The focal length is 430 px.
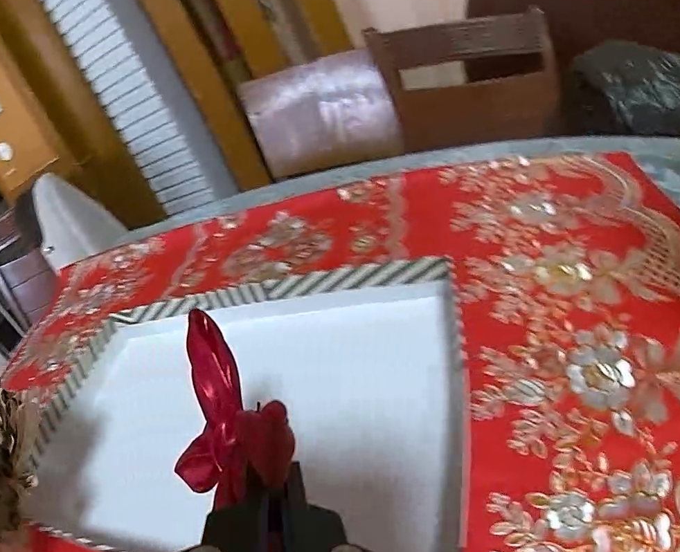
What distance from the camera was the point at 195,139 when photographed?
1.149 metres

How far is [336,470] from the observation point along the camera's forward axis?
223 mm

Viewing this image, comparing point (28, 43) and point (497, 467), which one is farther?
point (28, 43)

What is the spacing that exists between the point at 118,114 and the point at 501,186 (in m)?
1.066

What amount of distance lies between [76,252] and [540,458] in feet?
3.504

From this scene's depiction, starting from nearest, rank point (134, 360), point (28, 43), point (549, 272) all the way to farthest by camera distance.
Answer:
1. point (549, 272)
2. point (134, 360)
3. point (28, 43)

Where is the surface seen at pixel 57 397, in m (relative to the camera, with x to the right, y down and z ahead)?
(-0.248, 0.099, 0.303)

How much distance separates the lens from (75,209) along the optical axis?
90.0 centimetres

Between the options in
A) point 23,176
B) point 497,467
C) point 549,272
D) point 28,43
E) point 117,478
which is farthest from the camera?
point 23,176

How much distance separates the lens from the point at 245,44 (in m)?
0.912

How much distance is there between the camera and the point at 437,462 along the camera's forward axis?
0.211 m

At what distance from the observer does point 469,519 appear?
0.181 metres

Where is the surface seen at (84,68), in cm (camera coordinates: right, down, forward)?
(-67.3, -64.0, 94.7)

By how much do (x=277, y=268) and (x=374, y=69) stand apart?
2.078 feet

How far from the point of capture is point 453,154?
0.536m

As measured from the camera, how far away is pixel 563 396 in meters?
0.222

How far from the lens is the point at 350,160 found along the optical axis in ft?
3.245

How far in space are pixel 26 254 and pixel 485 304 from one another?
1.176 metres

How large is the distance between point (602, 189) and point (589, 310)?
197 millimetres

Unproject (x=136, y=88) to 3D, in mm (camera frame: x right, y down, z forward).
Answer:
(-519, -545, 995)

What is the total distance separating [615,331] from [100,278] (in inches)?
25.63

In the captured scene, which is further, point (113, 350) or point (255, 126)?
point (255, 126)

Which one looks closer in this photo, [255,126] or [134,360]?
[134,360]
